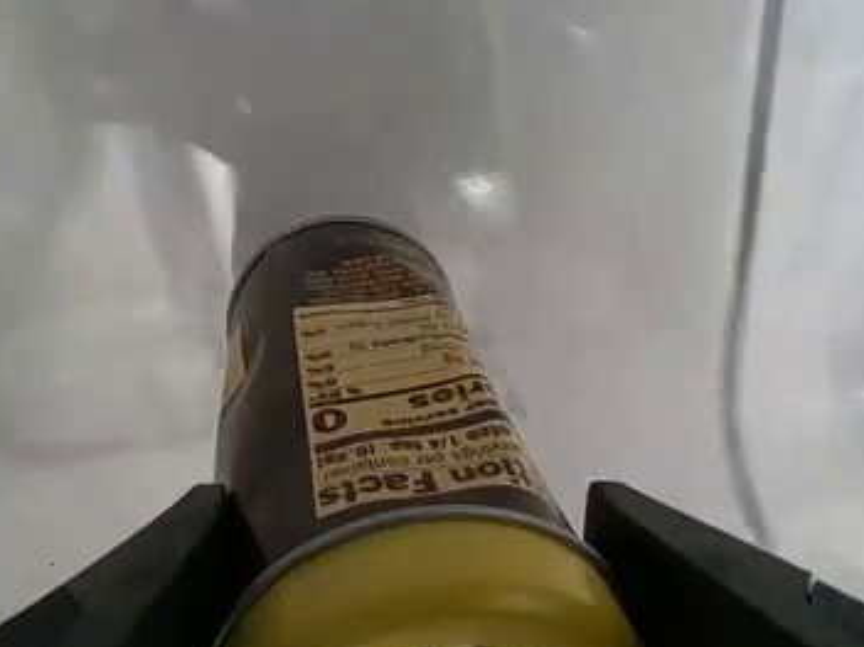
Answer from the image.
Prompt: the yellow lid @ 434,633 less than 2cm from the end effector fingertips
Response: no

